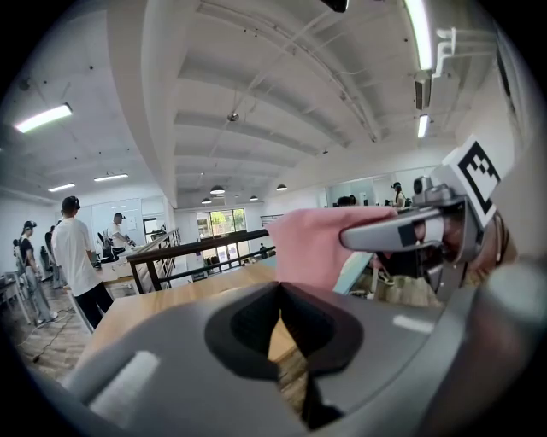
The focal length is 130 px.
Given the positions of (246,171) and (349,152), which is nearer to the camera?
(349,152)

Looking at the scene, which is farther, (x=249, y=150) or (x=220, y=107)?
(x=249, y=150)

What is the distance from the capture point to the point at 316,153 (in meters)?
5.792

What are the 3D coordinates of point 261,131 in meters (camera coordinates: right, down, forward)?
(-0.515, -2.938, 3.834)

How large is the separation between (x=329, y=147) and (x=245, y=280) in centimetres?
648.7

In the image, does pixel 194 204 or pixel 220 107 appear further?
pixel 194 204

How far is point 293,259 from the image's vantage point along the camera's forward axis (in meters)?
0.141

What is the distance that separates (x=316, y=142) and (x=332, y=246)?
6.020 meters

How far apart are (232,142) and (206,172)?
2358 millimetres

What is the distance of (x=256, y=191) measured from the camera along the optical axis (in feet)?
24.915

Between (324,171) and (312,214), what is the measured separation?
6537mm

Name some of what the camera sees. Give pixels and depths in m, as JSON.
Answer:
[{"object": "cloth", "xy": [317, 244], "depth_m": 0.135}]

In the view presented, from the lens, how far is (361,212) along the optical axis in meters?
0.123

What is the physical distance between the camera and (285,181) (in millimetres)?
7217

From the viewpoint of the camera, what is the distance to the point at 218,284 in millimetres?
786

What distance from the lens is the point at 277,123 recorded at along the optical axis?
11.481 feet

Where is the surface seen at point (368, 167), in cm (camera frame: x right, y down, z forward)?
(383.5, -212.5, 454.7)

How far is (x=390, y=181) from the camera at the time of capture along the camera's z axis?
4.479m
